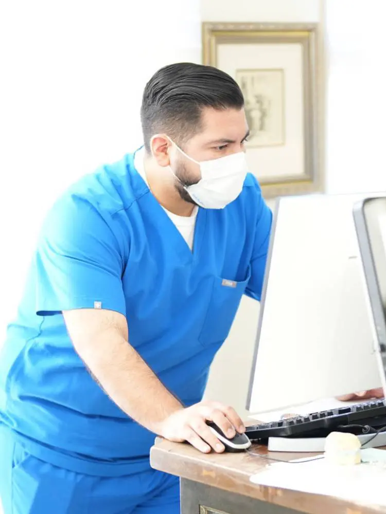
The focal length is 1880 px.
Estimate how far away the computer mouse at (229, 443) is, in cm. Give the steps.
Opposite edges: (207, 425), (250, 440)
Actual size ~ 7.8 cm
Apparent size = sqrt((250 - 207)**2 + (440 - 425)**2) = 46 px
Depth = focal length * actual size / apparent size = 1880 * 7.8 / 46 = 318.8 cm
